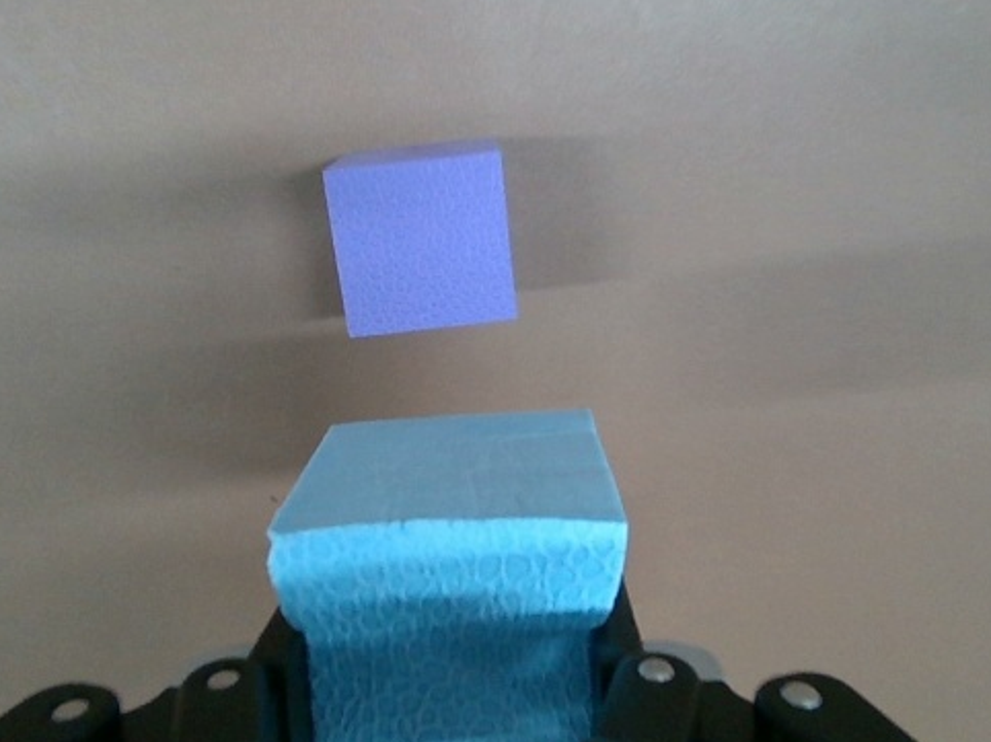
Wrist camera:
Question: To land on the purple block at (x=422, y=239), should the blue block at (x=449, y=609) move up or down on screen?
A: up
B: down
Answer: A

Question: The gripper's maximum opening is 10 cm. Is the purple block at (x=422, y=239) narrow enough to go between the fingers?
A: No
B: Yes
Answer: B

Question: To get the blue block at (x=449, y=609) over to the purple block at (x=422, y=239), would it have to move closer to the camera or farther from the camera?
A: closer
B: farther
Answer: B

